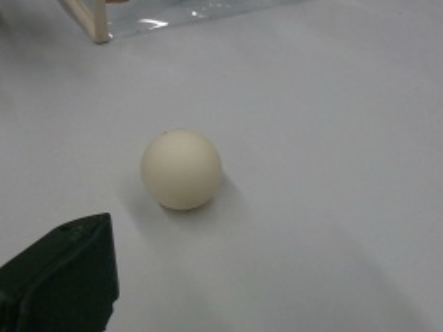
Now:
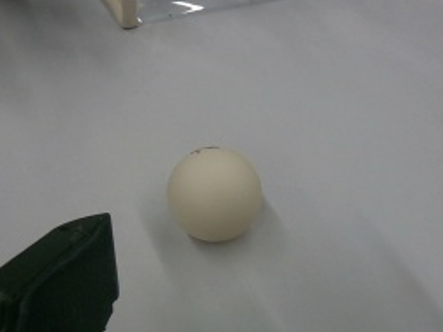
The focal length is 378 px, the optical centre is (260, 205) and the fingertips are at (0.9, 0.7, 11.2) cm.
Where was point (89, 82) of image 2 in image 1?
[67, 89]
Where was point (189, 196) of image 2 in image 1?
[160, 171]
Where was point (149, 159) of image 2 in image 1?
[125, 150]
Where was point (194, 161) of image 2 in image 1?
[164, 141]
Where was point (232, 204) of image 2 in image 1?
[196, 174]
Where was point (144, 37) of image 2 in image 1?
[115, 50]
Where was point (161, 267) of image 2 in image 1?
[141, 238]
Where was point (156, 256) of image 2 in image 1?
[135, 228]
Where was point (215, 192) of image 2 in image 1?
[181, 164]
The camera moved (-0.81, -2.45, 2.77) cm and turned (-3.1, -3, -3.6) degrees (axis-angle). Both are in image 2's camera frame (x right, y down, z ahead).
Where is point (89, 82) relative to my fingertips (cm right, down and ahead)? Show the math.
Same point in image 1: (67, 89)
Lens distortion: small
Without the rotation = (67, 89) rotated by (3.1, 3, 3.6) degrees = (96, 58)
Parallax in y = 58 - 82 = -24 px
Pixels from centre = 58 - 205 = -147 px
Depth = (focal length * move down - pixels from centre * move ahead) / parallax = (378 * (-2.45) - (-147) * 2.77) / (-24) = (-926.1 - (-407.19)) / (-24) = -518.91 / (-24) = 21.6 cm
Right of the camera = (x - centre x) * depth / focal length = (89 - 260) * 21.6 / 378 = -9.8 cm
Down from the camera = (y - centre y) * depth / focal length = (82 - 205) * 21.6 / 378 = -7.0 cm
Offset = (right, down, depth) - fingertips = (-9.8, -7.0, 21.6) - (0.9, 0.7, 11.2) = (-10.7, -7.7, 10.4) cm
Between the fingers? no
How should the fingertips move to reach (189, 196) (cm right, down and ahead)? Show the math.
Same point in image 1: (160, 171)
Lens distortion: small
Without the rotation = (160, 171) rotated by (3.1, 3, 3.6) degrees = (183, 145)
Parallax in y = 145 - 196 = -51 px
Pixels from centre = 145 - 205 = -60 px
Depth = (focal length * move down - pixels from centre * move ahead) / parallax = (378 * (-2.45) - (-60) * 2.77) / (-51) = (-926.1 - (-166.2)) / (-51) = -759.9 / (-51) = 14.9 cm
Right of the camera = (x - centre x) * depth / focal length = (189 - 260) * 14.9 / 378 = -2.8 cm
Down from the camera = (y - centre y) * depth / focal length = (196 - 205) * 14.9 / 378 = -0.4 cm
Offset = (right, down, depth) - fingertips = (-2.8, -0.4, 14.9) - (0.9, 0.7, 11.2) = (-3.7, -1.1, 3.7) cm
Between the fingers? no
